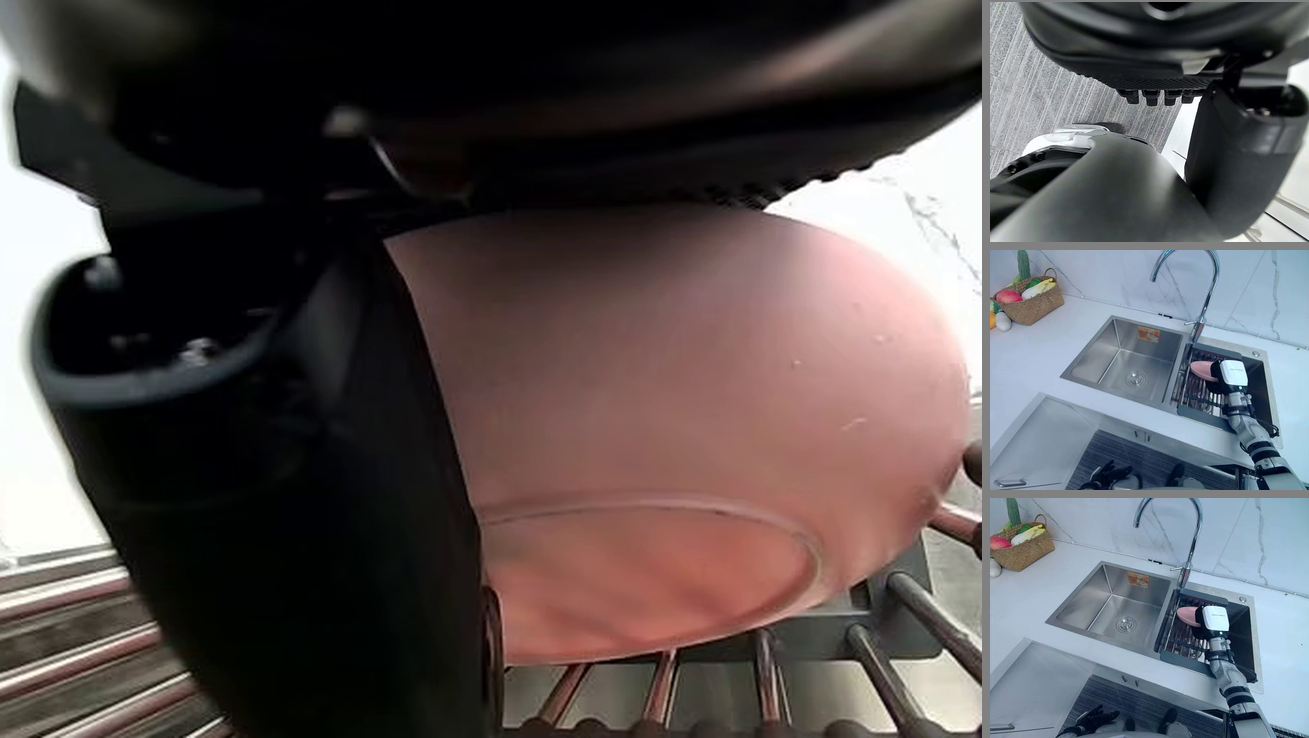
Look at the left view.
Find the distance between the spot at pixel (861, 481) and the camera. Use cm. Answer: 8.7
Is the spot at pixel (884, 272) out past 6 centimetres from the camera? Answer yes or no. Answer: Yes
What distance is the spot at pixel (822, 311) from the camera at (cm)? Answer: 7.8
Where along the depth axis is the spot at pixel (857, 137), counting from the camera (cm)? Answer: 5.4
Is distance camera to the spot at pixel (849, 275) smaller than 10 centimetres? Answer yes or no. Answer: Yes
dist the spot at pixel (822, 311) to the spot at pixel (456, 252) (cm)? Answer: 5.2
